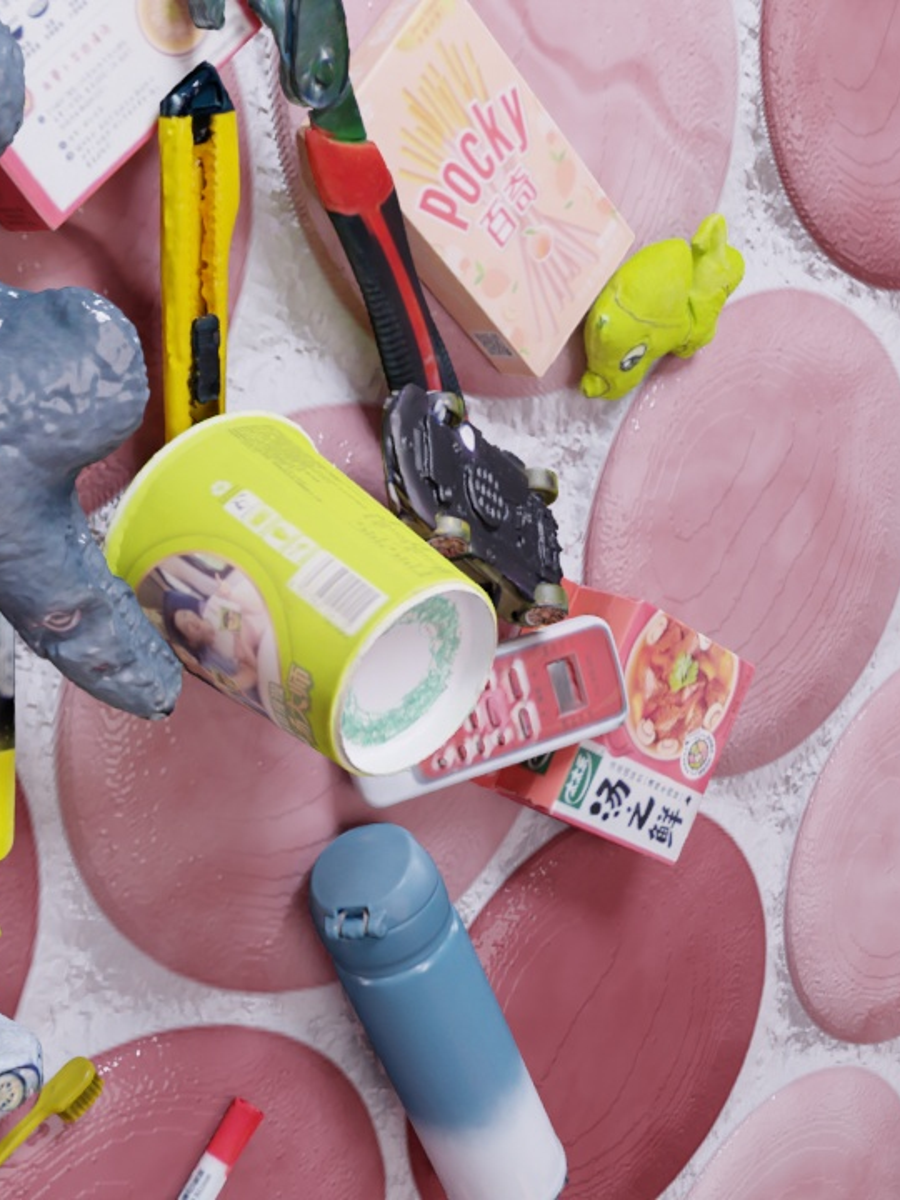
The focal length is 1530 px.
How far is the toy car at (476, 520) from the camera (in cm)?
65.3
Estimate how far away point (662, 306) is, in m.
0.706
